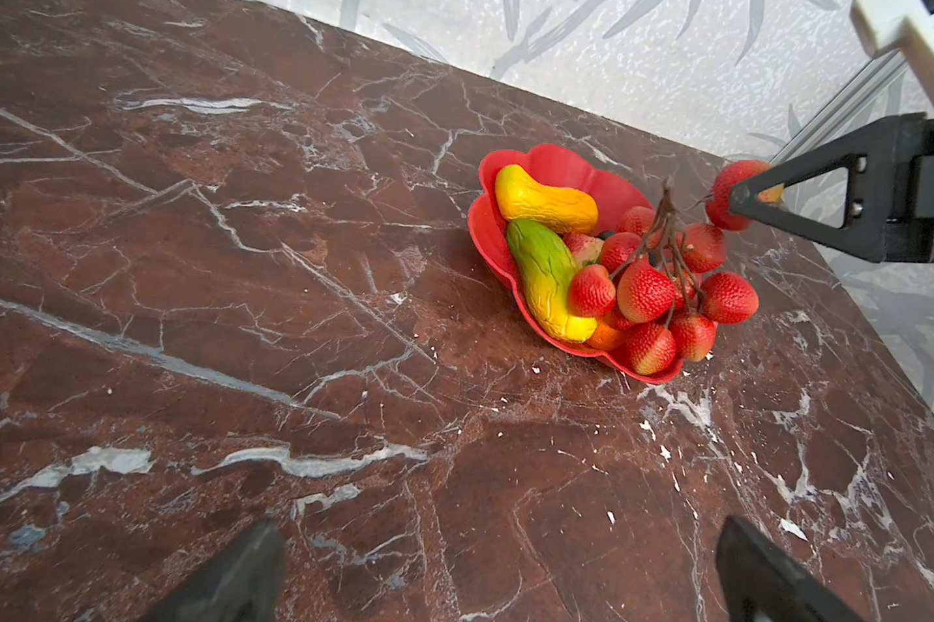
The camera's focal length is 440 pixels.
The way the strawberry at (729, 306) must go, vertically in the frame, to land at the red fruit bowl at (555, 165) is up.
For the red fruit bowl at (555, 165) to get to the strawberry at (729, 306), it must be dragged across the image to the right.
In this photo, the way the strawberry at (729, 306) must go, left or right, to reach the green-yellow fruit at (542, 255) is left.
